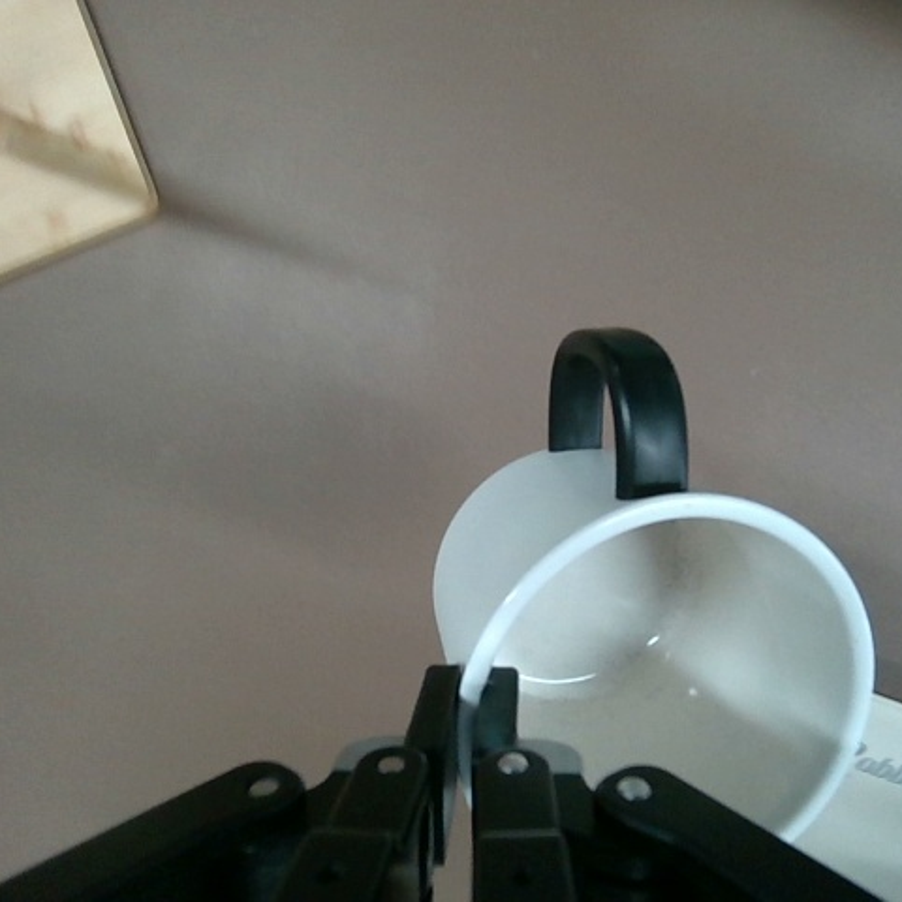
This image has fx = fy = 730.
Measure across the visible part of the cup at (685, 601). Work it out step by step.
Actual size: about 10.9 cm
Edges: (488, 480), (867, 714)
Size in pixels = sqrt((867 - 488)^2 + (714 - 480)^2) = 445 px
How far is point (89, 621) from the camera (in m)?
0.486
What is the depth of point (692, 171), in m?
0.447
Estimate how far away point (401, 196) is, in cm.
45.8
